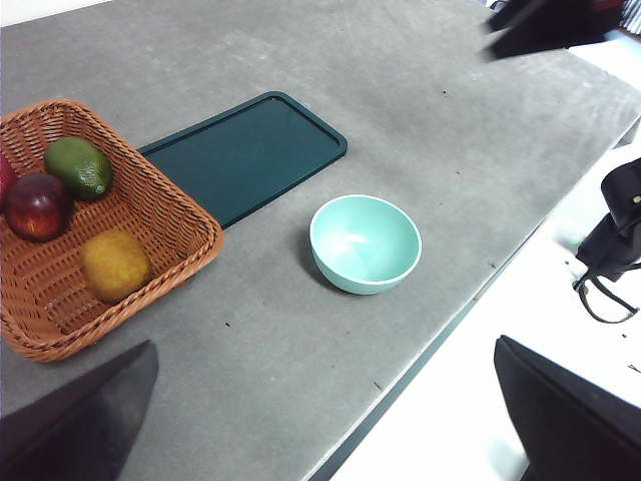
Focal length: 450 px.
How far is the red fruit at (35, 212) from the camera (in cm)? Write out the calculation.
Actual size ≈ 6.8 cm
Edges: (30, 239), (45, 172)
Size in pixels = √((45 - 30)² + (239 - 172)²) = 69 px
Distance from the camera = focal length × actual size / size in pixels = 450 × 6.8 / 69 = 44.3 cm
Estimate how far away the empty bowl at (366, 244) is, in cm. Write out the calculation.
Actual size ≈ 11.5 cm
Edges: (366, 195), (366, 295)
Size in pixels = 295 - 195 = 100 px
Distance from the camera = focal length × actual size / size in pixels = 450 × 11.5 / 100 = 51.8 cm
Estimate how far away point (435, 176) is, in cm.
63.7
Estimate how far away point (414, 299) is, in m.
0.51
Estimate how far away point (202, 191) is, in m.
0.55
